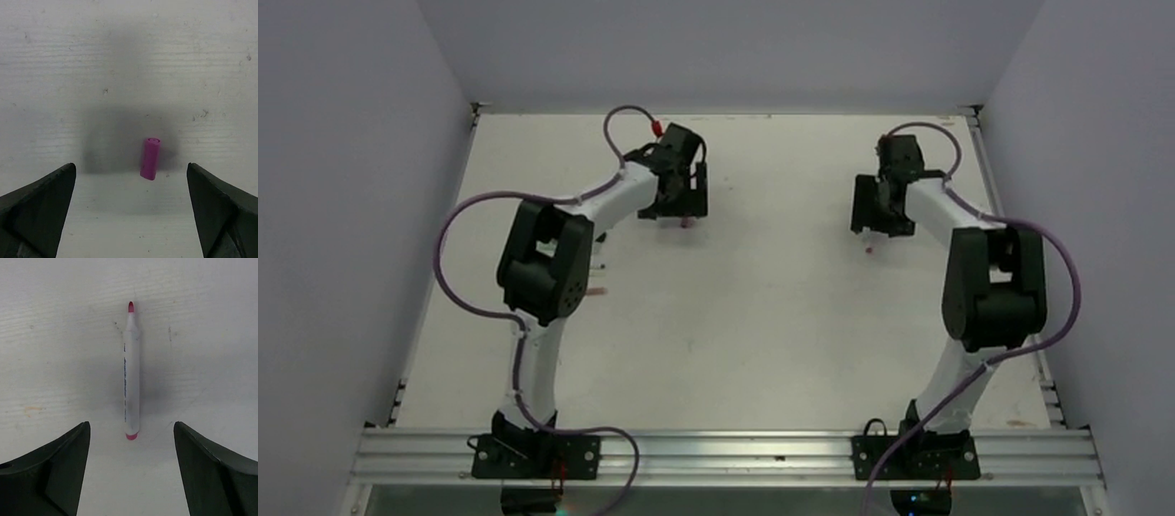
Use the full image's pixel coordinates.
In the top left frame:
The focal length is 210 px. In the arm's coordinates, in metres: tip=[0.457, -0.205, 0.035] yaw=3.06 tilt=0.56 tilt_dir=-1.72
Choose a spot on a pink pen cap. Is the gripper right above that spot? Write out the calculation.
Pink pen cap: at (151, 158)
Where the gripper would land: (133, 156)
Error right in the image ≈ 0.013 m
Error up in the image ≈ 0.001 m
Image right, in the arm's axes = (cos(yaw), sin(yaw)) = (cos(3.06), sin(3.06)) = (-0.997, 0.082)
Image up, in the arm's axes = (-sin(yaw), cos(yaw)) = (-0.082, -0.997)
Move = error right * image right + error up * image up = 0.013 * (-0.997, 0.082) + 0.001 * (-0.082, -0.997) = (-0.013, 0.000) m
New position = tip + move = (0.457, -0.205) + (-0.013, 0.000) = (0.444, -0.205) m
Length of the move = sqrt((-0.013)^2 + 0.000^2) = 0.013 m
Lined up (within 0.02 m)? 0.013 < 0.02, so yes
